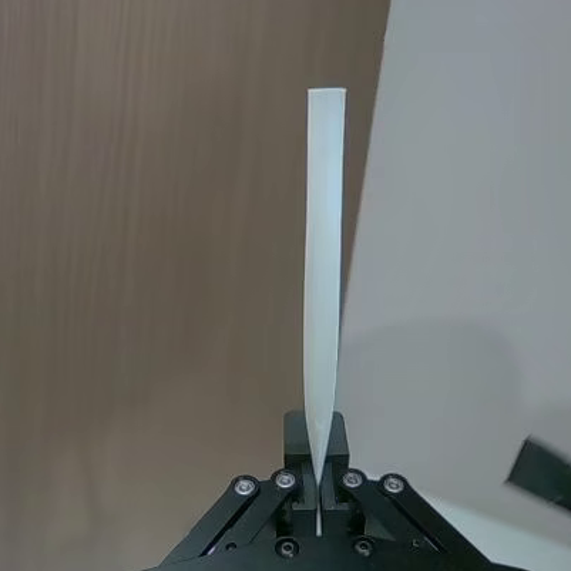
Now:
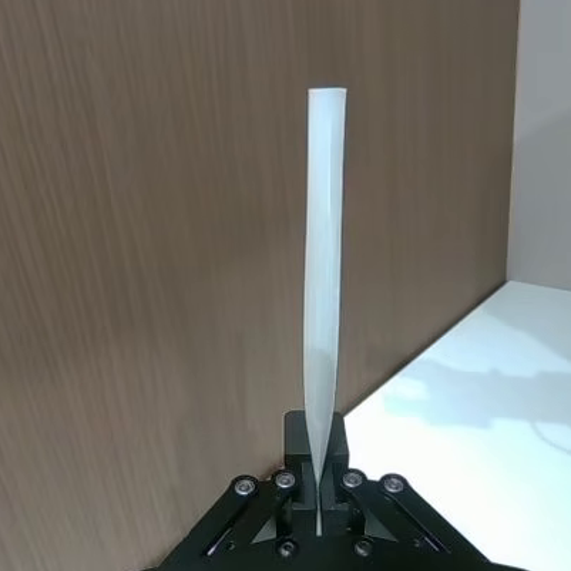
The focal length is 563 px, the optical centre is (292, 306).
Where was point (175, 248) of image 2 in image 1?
[27, 427]
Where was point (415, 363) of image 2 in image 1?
hidden
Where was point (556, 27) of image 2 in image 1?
[378, 263]
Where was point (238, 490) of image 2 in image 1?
on the gripper
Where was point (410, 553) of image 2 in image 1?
on the gripper
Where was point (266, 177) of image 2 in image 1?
[123, 367]
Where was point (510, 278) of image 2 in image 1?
hidden
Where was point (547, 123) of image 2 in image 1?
[366, 333]
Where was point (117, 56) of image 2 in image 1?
[15, 268]
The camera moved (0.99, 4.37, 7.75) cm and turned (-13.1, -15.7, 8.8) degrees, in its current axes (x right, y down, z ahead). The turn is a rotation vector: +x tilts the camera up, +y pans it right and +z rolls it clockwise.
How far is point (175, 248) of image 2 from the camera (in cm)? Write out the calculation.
In image 1: (27, 427)
Lens distortion: small
Corrected for the turn = (27, 427) rotated by (13.1, 15.7, -8.8) degrees = (212, 316)
Parallax in y = 316 − 248 = 68 px
Pixels from centre = 316 − 306 = 10 px
Depth = (focal length × move down − pixels from centre × move ahead) / parallax = (563 × 4.37 − 10 × 7.75) / 68 = (2460.31 − 77.5) / 68 = 2382.81 / 68 = 35.0 cm
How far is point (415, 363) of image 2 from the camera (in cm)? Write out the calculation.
In image 1: hidden, so can't triangulate
Depth by eye ≈ 59.3 cm
